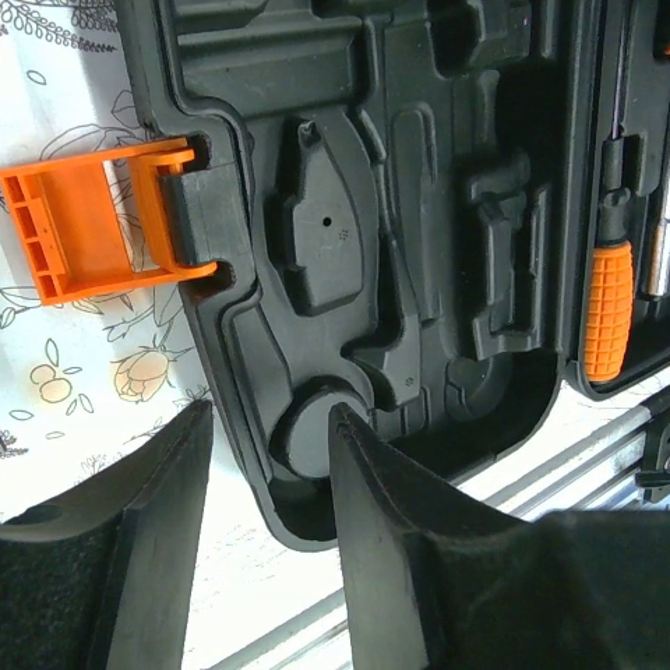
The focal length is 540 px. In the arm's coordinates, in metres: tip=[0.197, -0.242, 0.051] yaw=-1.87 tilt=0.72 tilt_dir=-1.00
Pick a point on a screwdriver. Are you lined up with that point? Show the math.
Screwdriver: pixel (610, 300)
Spot straight below the gripper: (246, 393)
Error right in the image ≈ 0.165 m
Error up in the image ≈ 0.009 m
Image right, in the arm's axes = (cos(yaw), sin(yaw)) = (cos(-1.87), sin(-1.87)) = (-0.295, -0.956)
Image up, in the arm's axes = (-sin(yaw), cos(yaw)) = (0.956, -0.295)
Move = error right × image right + error up × image up = 0.165 × (-0.295, -0.956) + 0.009 × (0.956, -0.295) = (-0.040, -0.160) m
New position = tip + move = (0.197, -0.242) + (-0.040, -0.160) = (0.157, -0.402) m
Length of the move = √((-0.040)² + (-0.160)²) = 0.165 m
Lined up (within 0.02 m)? 0.165 ≥ 0.02, so no
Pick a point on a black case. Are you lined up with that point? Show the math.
Black case: pixel (391, 189)
Spot straight below the gripper: (246, 393)
Error right in the image ≈ 0.058 m
Error up in the image ≈ 0.056 m
Image right, in the arm's axes = (cos(yaw), sin(yaw)) = (cos(-1.87), sin(-1.87)) = (-0.295, -0.956)
Image up, in the arm's axes = (-sin(yaw), cos(yaw)) = (0.956, -0.295)
Move = error right × image right + error up × image up = 0.058 × (-0.295, -0.956) + 0.056 × (0.956, -0.295) = (0.036, -0.072) m
New position = tip + move = (0.197, -0.242) + (0.036, -0.072) = (0.233, -0.314) m
Length of the move = √(0.036² + (-0.072)²) = 0.080 m
Lined up (within 0.02 m)? 0.080 ≥ 0.02, so no
